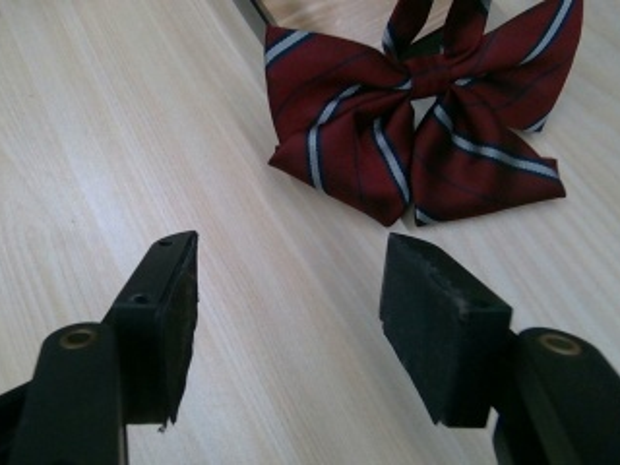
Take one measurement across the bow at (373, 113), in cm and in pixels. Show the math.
True size ≈ 12.2 cm
Endpoints: (272, 113), (547, 113)
Size in pixels = 547 − 272 = 275 px
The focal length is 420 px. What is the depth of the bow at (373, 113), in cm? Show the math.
Distance = focal length × true size / size in pixels = 420 × 12.2 / 275 = 18.6 cm
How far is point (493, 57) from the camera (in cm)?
16.7
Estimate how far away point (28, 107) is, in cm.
24.1
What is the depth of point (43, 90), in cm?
24.2
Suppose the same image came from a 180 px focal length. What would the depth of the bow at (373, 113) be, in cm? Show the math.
Distance = focal length × true size / size in pixels = 180 × 12.2 / 275 = 8.0 cm
